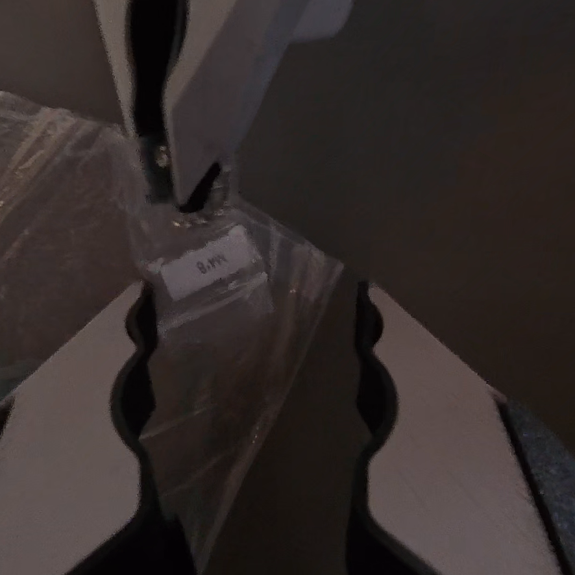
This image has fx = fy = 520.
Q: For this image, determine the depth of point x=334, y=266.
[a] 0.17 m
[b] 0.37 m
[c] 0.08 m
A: [a] 0.17 m
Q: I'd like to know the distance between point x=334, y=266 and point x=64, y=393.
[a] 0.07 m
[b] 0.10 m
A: [b] 0.10 m
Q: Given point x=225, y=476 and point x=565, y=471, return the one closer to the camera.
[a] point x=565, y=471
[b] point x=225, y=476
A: [a] point x=565, y=471
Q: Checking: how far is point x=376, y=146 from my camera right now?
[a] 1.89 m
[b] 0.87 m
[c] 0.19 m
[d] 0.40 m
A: [c] 0.19 m
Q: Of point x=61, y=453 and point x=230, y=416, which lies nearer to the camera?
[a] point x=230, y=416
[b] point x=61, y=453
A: [b] point x=61, y=453
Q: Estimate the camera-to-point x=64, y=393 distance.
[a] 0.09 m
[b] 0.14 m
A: [a] 0.09 m
